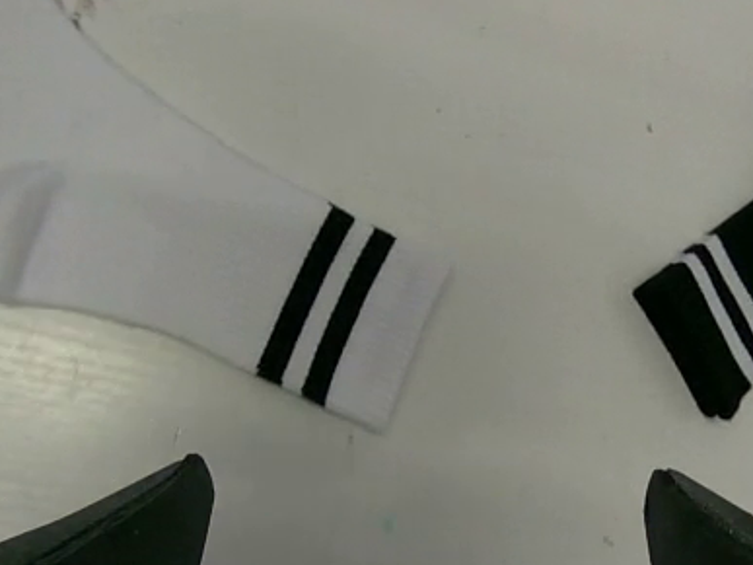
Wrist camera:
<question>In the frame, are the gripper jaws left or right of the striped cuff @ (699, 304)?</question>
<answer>Left.</answer>
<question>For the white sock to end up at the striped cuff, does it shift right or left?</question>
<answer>Right.</answer>
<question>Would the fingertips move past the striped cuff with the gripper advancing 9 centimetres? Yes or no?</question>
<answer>No.</answer>
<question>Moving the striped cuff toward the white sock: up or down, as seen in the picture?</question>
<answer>Up.</answer>
